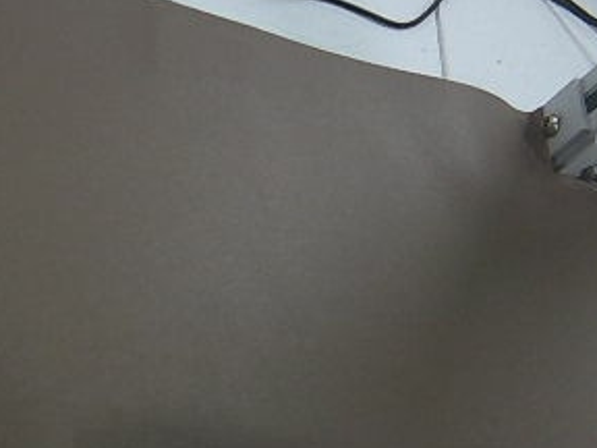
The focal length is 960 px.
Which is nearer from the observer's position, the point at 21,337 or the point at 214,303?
the point at 21,337

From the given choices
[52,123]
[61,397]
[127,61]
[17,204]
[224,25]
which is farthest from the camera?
[224,25]

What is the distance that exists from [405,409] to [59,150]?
13.9cm

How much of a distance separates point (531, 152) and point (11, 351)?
0.763ft

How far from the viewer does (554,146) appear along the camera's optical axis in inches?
15.83

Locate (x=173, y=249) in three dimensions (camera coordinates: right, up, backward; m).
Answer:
(-0.040, -0.008, -0.304)

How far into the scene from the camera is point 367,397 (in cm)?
31.0

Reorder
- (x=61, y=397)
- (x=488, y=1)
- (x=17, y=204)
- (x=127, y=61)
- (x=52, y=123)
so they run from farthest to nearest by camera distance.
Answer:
1. (x=488, y=1)
2. (x=127, y=61)
3. (x=52, y=123)
4. (x=17, y=204)
5. (x=61, y=397)

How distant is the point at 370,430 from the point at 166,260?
0.083 m

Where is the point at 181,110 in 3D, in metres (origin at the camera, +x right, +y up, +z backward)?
(-0.041, 0.039, -0.334)

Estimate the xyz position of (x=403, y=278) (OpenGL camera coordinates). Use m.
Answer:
(0.036, -0.019, -0.342)

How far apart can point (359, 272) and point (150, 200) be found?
7.7 centimetres

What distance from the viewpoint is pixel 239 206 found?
32.4 cm

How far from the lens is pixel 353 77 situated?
381mm

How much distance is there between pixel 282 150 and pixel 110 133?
0.064 m

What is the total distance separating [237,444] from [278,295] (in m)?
0.055

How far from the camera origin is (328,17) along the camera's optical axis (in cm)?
56.4

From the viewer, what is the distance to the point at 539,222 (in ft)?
1.264

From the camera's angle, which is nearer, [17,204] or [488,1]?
[17,204]

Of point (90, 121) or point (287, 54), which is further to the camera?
point (287, 54)

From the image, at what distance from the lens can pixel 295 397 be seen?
0.975 ft

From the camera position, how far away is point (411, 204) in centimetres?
36.2

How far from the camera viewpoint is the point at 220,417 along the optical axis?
282 mm
